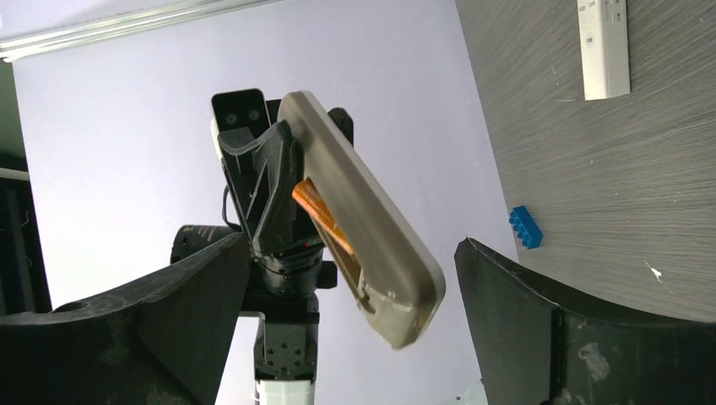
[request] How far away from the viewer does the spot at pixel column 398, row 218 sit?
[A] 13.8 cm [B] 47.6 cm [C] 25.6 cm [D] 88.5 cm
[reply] A
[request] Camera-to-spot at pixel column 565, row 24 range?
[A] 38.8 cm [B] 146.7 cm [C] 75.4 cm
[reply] A
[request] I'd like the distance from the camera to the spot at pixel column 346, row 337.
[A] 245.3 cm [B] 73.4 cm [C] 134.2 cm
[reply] B
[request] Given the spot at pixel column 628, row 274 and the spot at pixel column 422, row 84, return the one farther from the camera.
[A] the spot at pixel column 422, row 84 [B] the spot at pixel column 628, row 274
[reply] A
